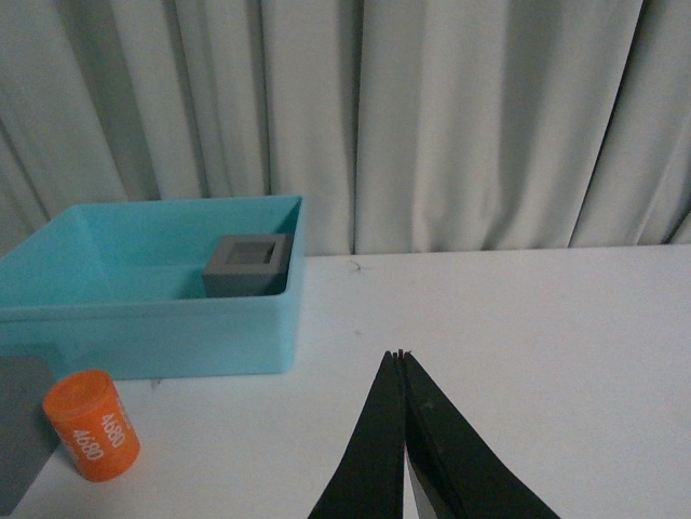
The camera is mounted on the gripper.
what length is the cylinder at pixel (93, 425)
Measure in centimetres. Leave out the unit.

9.2

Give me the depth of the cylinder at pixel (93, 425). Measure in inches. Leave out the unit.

12.4

